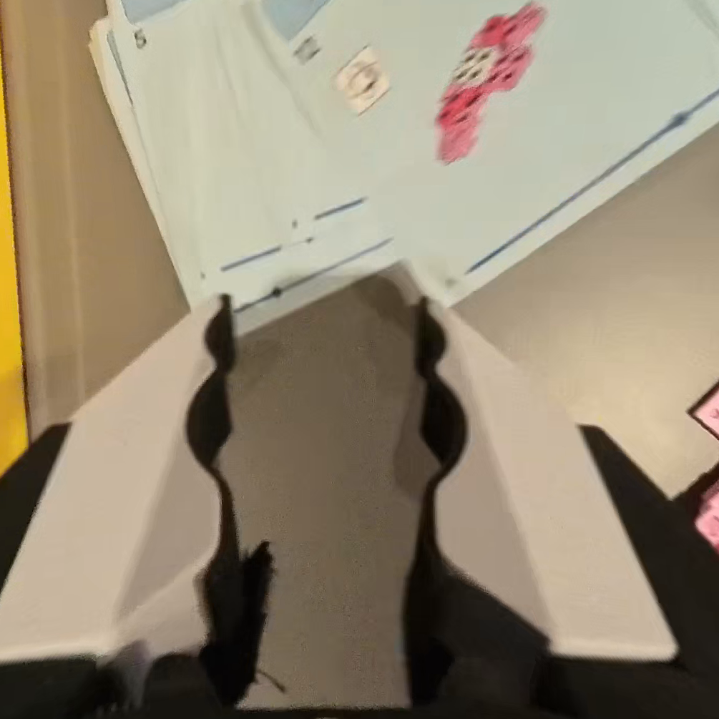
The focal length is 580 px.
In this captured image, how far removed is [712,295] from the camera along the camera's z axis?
169 millimetres

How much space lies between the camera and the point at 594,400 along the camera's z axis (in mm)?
174

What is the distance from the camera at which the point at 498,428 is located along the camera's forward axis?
94 millimetres

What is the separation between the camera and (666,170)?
17.2 cm

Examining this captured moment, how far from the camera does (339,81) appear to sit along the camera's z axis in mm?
191

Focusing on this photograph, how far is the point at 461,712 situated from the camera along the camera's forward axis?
5.3 cm

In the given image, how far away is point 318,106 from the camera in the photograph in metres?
0.192
